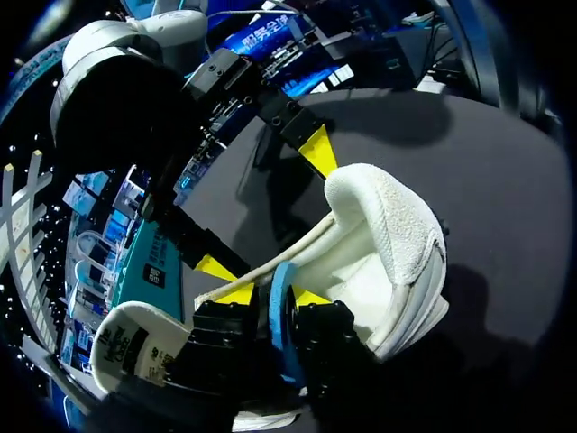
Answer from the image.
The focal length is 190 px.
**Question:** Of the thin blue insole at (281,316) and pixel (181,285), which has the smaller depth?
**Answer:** the thin blue insole at (281,316)

